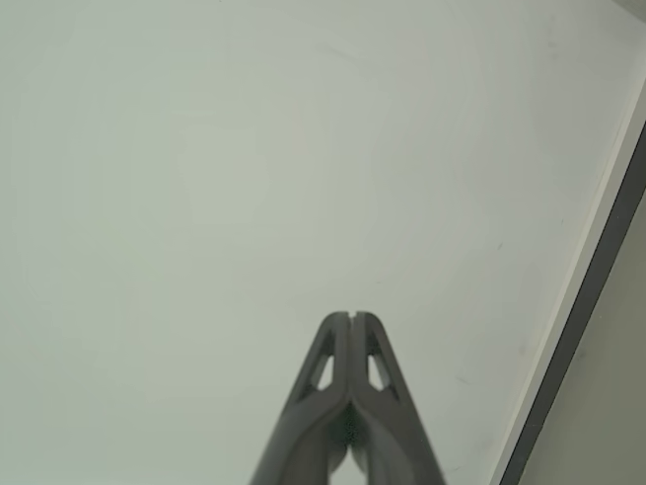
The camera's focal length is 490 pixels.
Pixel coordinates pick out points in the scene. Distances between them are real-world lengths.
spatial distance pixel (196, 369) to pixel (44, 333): 10 inches
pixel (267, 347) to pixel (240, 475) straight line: 14 inches
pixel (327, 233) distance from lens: 29 inches
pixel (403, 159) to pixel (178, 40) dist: 12 inches
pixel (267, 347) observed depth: 32 inches
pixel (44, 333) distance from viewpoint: 32 inches
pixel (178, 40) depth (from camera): 24 inches
